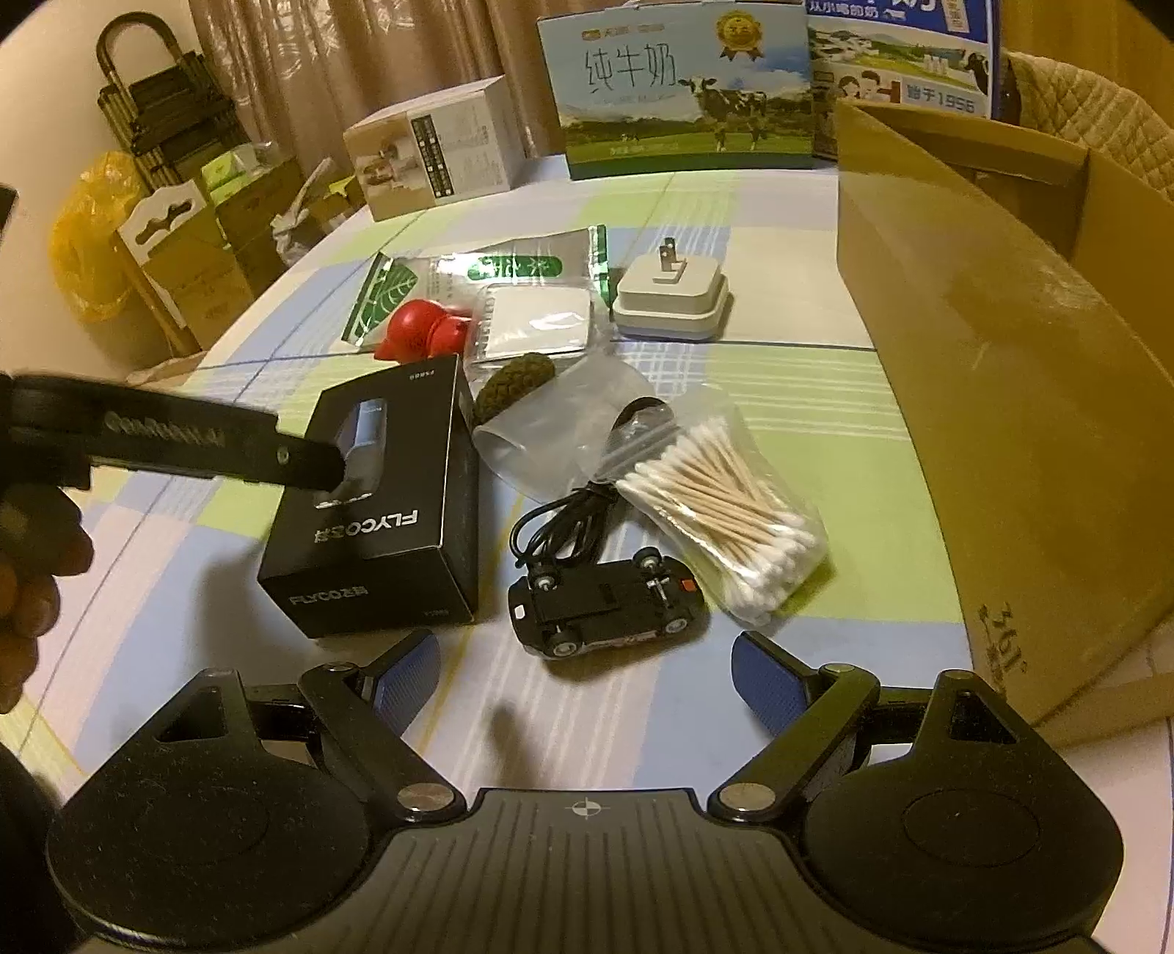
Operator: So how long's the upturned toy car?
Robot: Approximately 6.6 cm
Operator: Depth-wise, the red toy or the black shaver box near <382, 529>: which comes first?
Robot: The black shaver box
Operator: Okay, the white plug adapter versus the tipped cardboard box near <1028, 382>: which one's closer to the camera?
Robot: The tipped cardboard box
